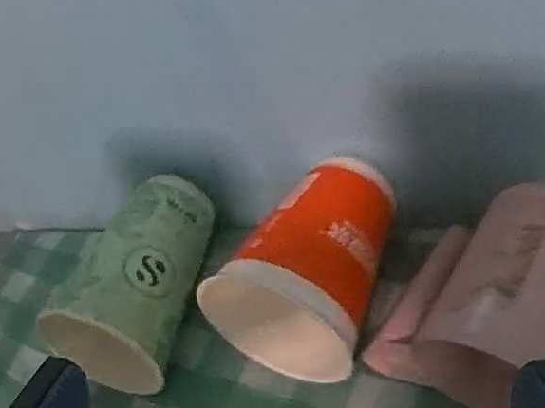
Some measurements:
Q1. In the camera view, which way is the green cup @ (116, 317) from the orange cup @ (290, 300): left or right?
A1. Left

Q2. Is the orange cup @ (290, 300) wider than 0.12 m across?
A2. No

